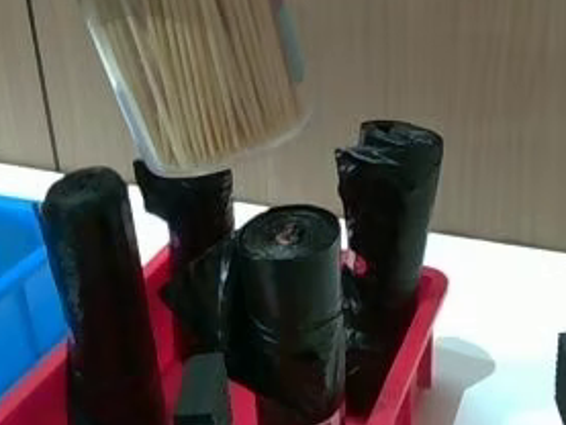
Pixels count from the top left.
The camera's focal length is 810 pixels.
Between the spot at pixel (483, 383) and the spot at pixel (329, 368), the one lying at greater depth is the spot at pixel (483, 383).
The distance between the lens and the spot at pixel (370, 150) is 41.9 cm.
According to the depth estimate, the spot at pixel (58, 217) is 37.7 cm from the camera.
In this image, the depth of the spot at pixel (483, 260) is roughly 62.1 cm.
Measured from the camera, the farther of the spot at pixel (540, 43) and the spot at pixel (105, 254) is the spot at pixel (540, 43).
